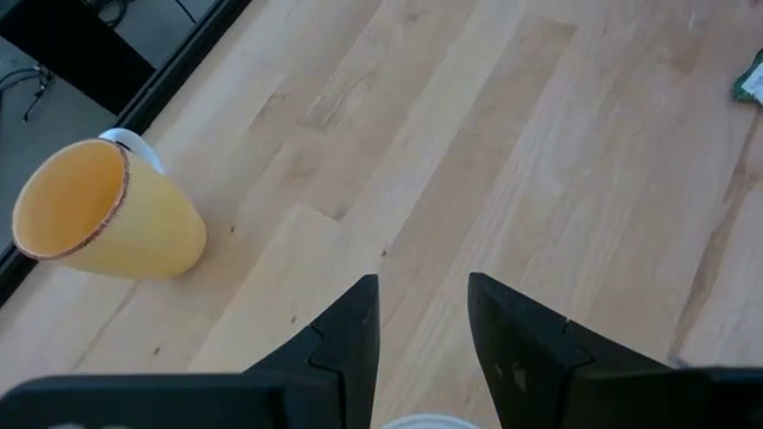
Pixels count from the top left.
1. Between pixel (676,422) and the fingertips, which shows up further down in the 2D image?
pixel (676,422)
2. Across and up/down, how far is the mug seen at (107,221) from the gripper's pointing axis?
left 17.8 centimeters, then down 2.5 centimeters
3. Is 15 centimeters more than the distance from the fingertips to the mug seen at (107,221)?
no
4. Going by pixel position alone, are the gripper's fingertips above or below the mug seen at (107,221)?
below
